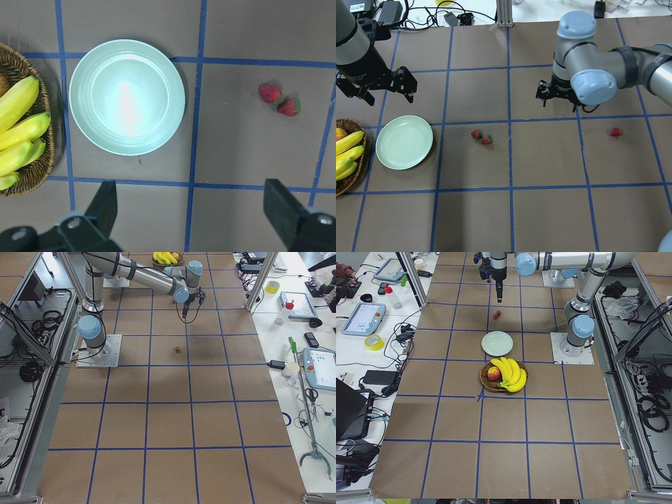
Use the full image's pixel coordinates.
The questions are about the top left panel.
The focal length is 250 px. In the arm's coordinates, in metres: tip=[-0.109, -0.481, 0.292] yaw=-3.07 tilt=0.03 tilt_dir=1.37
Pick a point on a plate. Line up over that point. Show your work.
Plate: pixel (127, 96)
Going straight down, the gripper lands at: (183, 110)
Gap right in the image: about -0.099 m
Gap up in the image: about 0.023 m
Image right, in the arm's axes = (cos(yaw), sin(yaw)) = (cos(-3.07), sin(-3.07)) = (-0.997, -0.072)
Image up, in the arm's axes = (-sin(yaw), cos(yaw)) = (0.072, -0.997)
Move = gap right * image right + gap up * image up = -0.099 * (-0.997, -0.072) + 0.023 * (0.072, -0.997) = (0.100, -0.016) m
New position = tip + move = (-0.109, -0.481) + (0.100, -0.016) = (-0.009, -0.497) m
Distance to move = sqrt(0.100^2 + (-0.016)^2) = 0.101 m
Lined up to begin with (within 0.02 m)? 0.101 >= 0.02, so no
